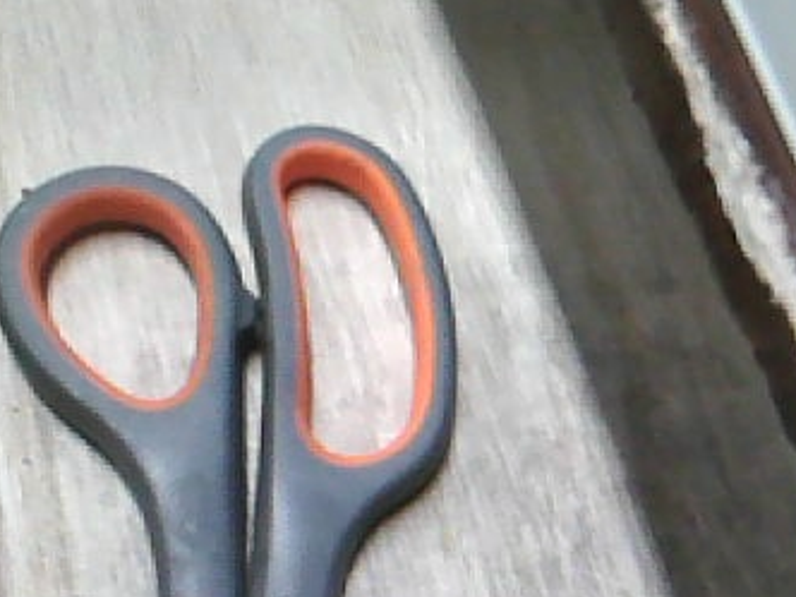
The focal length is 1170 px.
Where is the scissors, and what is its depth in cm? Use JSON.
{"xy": [178, 442], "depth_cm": 18.6}
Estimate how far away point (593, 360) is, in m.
0.22
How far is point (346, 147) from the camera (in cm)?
21.6
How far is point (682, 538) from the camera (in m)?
0.21
